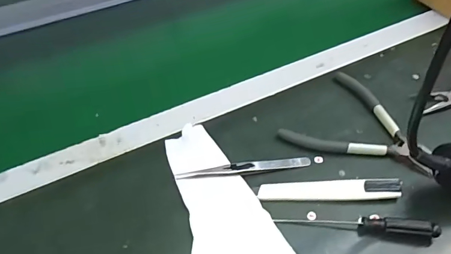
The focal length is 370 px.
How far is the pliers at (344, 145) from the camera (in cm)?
39.9
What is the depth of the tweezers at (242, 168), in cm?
35.0
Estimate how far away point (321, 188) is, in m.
0.328
